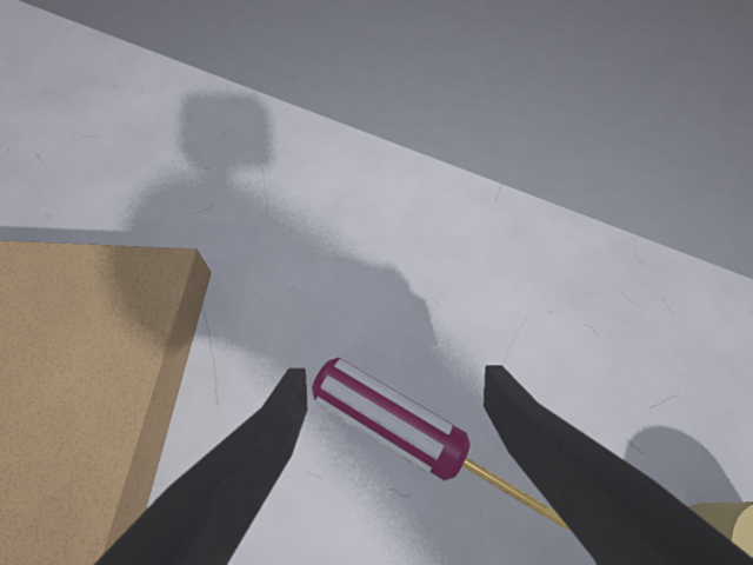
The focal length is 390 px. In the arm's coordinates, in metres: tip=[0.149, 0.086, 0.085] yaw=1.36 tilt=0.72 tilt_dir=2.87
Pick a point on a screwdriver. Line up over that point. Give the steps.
Screwdriver: pixel (406, 426)
Going straight down, the gripper lands at: (391, 401)
Error right in the picture ≈ 0.005 m
Error up in the picture ≈ -0.010 m
Picture right, in the arm's axes = (cos(yaw), sin(yaw)) = (cos(1.36), sin(1.36)) = (0.209, 0.978)
Picture up, in the arm's axes = (-sin(yaw), cos(yaw)) = (-0.978, 0.209)
Move = error right × picture right + error up × picture up = 0.005 × (0.209, 0.978) + (-0.010) × (-0.978, 0.209) = (0.011, 0.003) m
Target = tip + move = (0.149, 0.086) + (0.011, 0.003) = (0.160, 0.089) m
Length of the move = √(0.011² + 0.003²) = 0.011 m
Lined up already (within 0.02 m)? 0.011 < 0.02, so yes
